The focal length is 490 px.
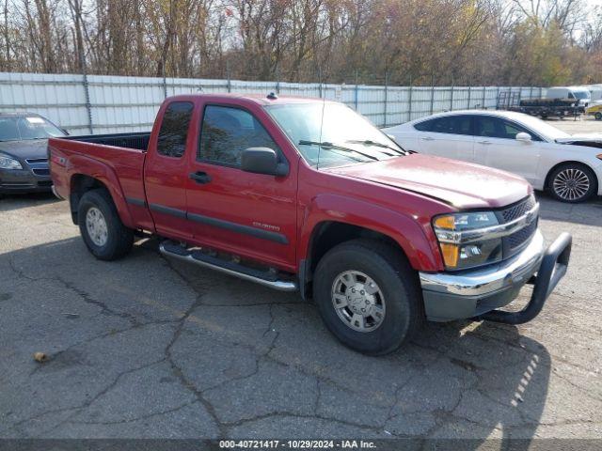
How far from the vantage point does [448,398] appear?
10.3 feet

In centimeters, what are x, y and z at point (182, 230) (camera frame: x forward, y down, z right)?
(477, 5, -116)

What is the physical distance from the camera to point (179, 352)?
12.0 feet

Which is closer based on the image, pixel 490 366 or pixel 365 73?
pixel 490 366

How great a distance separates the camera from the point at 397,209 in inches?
128

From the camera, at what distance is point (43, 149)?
8.95m

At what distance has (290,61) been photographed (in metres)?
26.1

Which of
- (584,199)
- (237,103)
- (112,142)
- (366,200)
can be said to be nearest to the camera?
(366,200)

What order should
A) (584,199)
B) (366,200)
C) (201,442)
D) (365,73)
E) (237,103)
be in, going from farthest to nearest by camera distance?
(365,73), (584,199), (237,103), (366,200), (201,442)

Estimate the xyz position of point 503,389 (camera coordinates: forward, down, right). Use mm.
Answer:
(3219, 1076, 1329)

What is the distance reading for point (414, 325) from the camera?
3354 mm

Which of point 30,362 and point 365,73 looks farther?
point 365,73

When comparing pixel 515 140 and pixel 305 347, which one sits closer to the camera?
pixel 305 347

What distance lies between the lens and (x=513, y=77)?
1890 inches

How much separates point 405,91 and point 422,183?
22047 mm

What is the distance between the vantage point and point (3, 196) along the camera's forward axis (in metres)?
9.23

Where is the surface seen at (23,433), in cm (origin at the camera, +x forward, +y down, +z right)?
(279, 118, -157)

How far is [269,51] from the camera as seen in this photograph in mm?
24703

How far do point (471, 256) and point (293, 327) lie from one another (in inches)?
62.8

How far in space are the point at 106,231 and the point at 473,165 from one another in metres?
3.97

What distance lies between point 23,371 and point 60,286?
1662mm

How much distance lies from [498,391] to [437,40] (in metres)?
34.1

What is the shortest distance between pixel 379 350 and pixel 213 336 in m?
1.32
